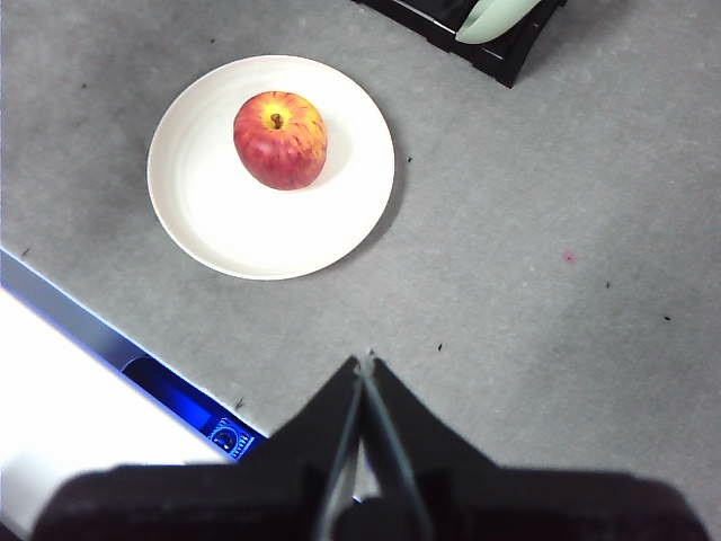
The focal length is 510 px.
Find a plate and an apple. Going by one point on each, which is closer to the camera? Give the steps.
Plate: pixel (227, 227), depth ≈ 42.1 cm
Apple: pixel (279, 139), depth ≈ 36.9 cm
Depths: 36.9 < 42.1
Closer: apple
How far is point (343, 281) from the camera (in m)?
0.42
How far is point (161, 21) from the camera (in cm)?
47.4
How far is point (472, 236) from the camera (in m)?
0.43
